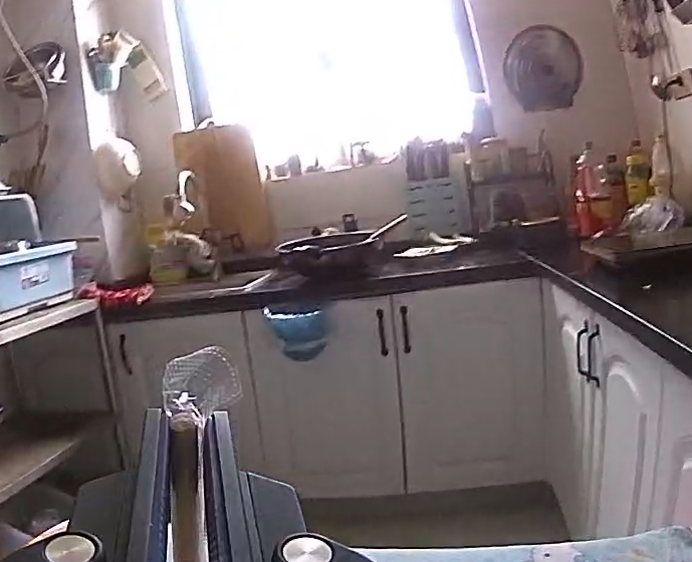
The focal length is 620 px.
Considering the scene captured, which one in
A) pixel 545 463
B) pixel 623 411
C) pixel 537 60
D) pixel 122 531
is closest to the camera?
pixel 122 531

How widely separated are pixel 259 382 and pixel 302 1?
1.468 m

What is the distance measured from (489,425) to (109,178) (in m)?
1.470

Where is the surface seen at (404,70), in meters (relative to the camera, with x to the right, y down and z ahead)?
(0.244, -0.773, 2.214)

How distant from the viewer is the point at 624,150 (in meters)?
1.988

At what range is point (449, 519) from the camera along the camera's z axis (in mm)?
1599

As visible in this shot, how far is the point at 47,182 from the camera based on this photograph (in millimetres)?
1938

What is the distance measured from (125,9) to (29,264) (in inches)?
49.37

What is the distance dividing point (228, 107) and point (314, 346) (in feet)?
3.800

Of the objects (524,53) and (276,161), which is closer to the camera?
(524,53)

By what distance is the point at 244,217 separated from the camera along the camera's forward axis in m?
2.174

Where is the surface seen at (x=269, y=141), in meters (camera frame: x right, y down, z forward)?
(-0.279, -0.532, 2.297)

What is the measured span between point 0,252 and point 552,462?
1.573 meters

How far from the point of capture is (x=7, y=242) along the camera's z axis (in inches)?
60.84

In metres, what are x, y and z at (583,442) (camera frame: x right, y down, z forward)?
(0.546, 0.347, 1.279)

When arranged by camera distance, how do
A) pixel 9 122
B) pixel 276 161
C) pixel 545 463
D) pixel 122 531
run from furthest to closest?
pixel 276 161 > pixel 9 122 > pixel 545 463 > pixel 122 531

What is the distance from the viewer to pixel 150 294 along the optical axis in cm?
175.4

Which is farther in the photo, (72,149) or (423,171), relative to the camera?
(423,171)

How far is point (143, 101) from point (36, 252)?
3.051 feet

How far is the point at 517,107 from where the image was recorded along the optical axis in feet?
6.756

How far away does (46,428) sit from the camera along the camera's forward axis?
1593 mm

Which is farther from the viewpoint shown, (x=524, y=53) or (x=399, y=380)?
(x=524, y=53)

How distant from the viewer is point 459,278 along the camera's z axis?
1.619m
